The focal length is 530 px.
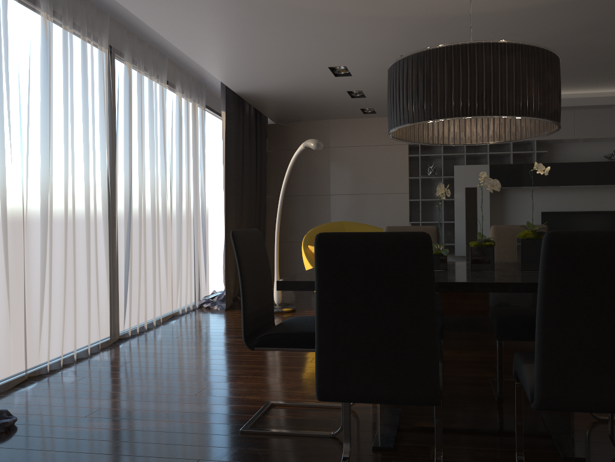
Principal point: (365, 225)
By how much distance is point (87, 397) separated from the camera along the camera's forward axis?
3.05 metres

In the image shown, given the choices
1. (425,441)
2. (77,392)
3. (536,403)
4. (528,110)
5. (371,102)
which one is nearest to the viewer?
(536,403)

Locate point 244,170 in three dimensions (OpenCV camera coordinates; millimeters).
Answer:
(-1587, -720, 6905)

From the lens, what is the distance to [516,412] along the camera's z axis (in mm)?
2106

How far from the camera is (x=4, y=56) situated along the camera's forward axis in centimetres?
314

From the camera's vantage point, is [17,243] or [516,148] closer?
[17,243]

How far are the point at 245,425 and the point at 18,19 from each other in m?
2.84

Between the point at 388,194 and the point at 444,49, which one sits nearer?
the point at 444,49

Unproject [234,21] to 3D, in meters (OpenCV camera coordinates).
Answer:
(-0.98, -1.52, 3.94)

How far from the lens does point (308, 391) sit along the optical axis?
3.11 m

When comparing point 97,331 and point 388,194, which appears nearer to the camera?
point 97,331

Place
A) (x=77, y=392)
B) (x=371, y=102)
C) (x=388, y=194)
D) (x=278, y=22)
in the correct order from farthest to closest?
(x=388, y=194) > (x=371, y=102) > (x=278, y=22) > (x=77, y=392)

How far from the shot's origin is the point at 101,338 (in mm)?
4201

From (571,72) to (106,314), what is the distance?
543cm

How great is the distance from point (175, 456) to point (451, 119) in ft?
6.05

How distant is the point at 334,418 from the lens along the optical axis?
2.69 m

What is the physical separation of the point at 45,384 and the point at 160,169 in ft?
8.14

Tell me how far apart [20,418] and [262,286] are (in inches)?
56.4

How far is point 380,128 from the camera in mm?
7642

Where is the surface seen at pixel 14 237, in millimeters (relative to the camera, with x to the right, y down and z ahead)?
(-2144, 71, 3227)

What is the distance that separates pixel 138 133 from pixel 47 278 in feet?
5.65

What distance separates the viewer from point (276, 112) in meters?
7.24

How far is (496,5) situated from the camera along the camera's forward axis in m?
3.71
